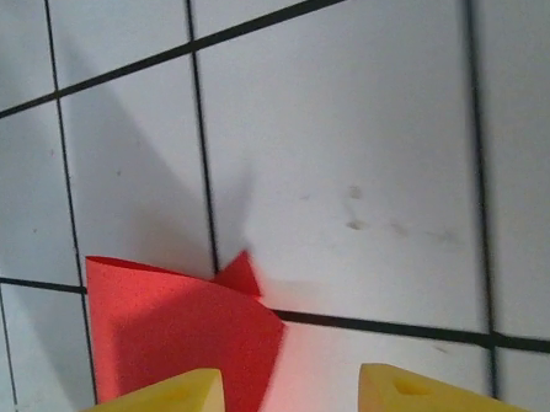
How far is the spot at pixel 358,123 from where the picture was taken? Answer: Roughly 14.5 cm.
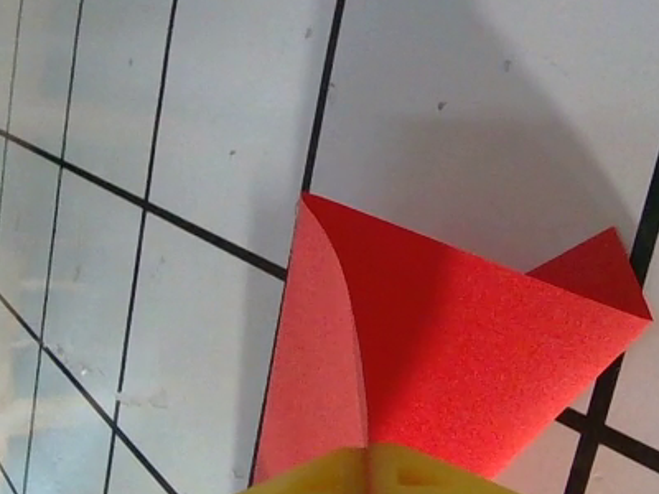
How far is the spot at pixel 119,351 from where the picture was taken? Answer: Roughly 28.6 cm.
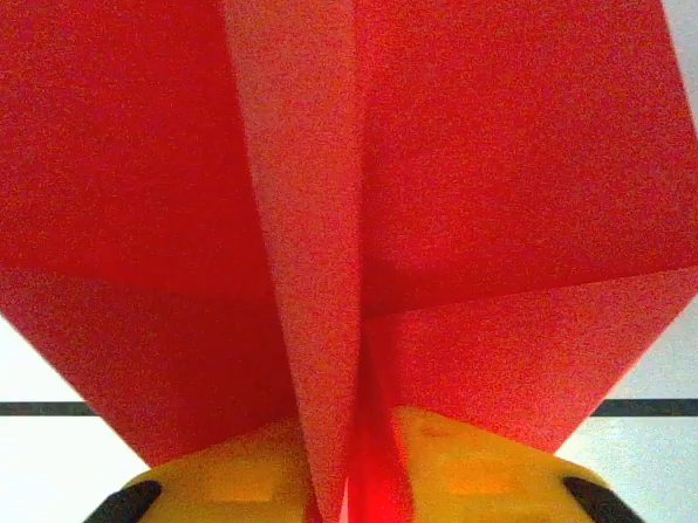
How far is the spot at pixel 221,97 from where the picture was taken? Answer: Roughly 7.5 cm.
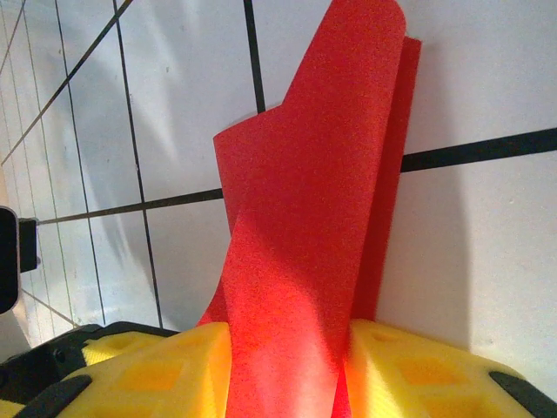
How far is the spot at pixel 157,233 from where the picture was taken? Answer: Roughly 17.4 cm.
